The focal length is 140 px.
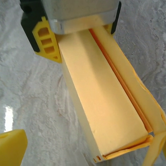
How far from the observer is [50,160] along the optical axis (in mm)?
178

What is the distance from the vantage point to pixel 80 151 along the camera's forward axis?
0.605 feet

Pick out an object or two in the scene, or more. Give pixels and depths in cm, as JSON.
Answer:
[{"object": "box", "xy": [101, 107], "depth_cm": 11.0}]

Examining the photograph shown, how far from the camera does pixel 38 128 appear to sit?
0.20m

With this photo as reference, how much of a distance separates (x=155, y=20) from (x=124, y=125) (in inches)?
14.11

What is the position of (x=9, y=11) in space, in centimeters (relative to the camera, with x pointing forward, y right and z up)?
(34.7, -18.4, 17.9)

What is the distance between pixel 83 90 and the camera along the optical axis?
118 millimetres

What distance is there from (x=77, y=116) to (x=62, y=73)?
0.09m

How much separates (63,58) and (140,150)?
0.537ft

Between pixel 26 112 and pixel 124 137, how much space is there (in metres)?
0.16

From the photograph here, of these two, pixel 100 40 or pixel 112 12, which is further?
pixel 100 40

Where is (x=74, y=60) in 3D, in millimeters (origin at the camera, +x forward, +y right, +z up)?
(135, -9, 23)

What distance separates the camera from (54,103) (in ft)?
0.72

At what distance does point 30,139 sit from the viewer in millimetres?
192

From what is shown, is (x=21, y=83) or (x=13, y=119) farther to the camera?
(x=21, y=83)

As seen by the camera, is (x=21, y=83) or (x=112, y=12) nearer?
(x=112, y=12)

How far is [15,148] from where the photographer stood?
0.277 feet

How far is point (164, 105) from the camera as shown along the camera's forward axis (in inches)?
8.72
